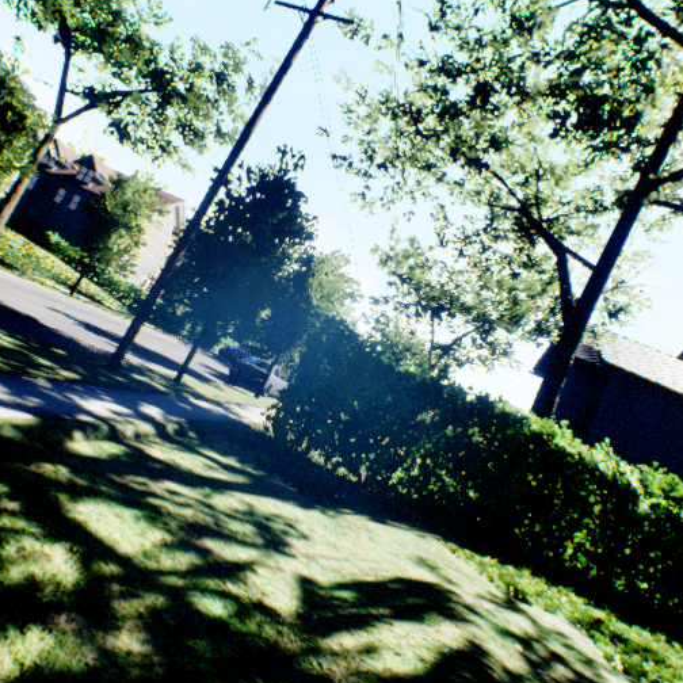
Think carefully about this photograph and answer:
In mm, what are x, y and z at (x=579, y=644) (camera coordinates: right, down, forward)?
(2393, 3067, 4738)

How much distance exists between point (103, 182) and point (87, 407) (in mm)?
46076

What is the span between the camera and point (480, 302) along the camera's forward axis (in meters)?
15.8

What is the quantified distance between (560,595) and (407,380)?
456 cm

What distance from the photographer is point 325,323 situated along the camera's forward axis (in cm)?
1023

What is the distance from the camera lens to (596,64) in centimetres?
937

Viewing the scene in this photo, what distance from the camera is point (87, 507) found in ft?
11.0

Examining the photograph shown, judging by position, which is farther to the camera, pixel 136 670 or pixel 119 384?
pixel 119 384

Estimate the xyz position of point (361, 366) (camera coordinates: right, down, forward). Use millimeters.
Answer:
(401, 542, 9813)

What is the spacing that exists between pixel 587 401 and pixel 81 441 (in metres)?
19.4

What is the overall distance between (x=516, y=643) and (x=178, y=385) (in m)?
9.02

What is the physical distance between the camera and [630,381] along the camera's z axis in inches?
714

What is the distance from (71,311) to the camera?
1532 centimetres

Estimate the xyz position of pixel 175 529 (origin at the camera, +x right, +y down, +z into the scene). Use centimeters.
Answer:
(-143, 160, 370)

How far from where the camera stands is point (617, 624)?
624 cm

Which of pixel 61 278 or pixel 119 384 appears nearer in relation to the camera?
pixel 119 384

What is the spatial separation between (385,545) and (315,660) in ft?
10.1

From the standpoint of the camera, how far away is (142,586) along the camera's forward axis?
8.92ft

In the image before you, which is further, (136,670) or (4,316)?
(4,316)

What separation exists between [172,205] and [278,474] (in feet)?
140

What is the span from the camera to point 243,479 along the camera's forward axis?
20.6 feet

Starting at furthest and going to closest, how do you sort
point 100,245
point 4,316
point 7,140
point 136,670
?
point 100,245
point 7,140
point 4,316
point 136,670

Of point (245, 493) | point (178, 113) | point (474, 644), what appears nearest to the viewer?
point (474, 644)
